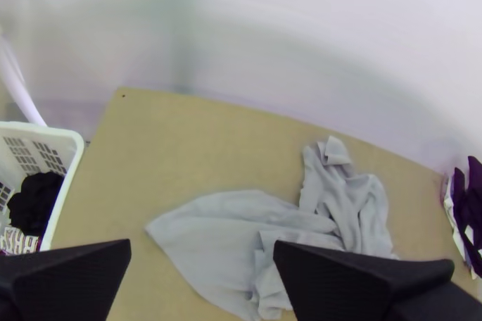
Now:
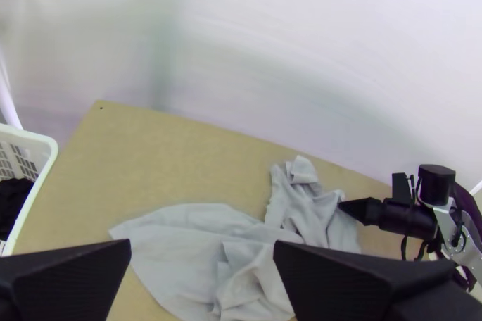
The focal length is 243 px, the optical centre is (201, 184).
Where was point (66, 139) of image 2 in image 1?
[91, 131]
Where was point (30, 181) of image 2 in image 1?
[57, 175]
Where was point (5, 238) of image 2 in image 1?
[38, 235]
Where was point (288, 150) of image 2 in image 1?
[320, 129]
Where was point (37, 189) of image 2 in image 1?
[67, 186]
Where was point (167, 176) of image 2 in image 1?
[199, 164]
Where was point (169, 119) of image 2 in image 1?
[197, 102]
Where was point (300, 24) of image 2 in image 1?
[326, 0]
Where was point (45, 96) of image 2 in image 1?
[63, 87]
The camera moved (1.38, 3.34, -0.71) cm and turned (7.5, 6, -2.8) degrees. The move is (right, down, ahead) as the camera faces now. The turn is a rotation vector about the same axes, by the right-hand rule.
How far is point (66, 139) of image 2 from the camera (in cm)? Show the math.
Same point in image 1: (91, 131)
Lens distortion: too large to triangulate
Estimated depth ≈ 74.0 cm
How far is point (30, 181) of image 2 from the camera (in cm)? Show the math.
Same point in image 1: (57, 175)
Lens distortion: too large to triangulate
Estimated depth ≈ 54.8 cm
